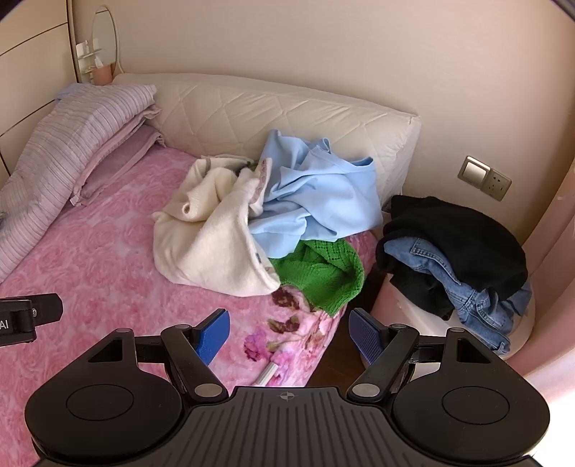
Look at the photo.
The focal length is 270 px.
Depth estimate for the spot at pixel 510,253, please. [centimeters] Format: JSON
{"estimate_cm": 42.3}
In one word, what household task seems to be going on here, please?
Laundry
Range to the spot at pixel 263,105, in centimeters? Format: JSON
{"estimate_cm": 69.6}
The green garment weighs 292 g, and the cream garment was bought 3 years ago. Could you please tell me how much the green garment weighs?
292 g
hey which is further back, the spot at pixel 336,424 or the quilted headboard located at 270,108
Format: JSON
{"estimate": "quilted headboard located at 270,108"}
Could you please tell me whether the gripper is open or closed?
The gripper is open.
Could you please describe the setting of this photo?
It is a bedroom with clothes lying on a bed that has a pink cover.
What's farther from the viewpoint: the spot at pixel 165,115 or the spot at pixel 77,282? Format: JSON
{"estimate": "spot at pixel 165,115"}
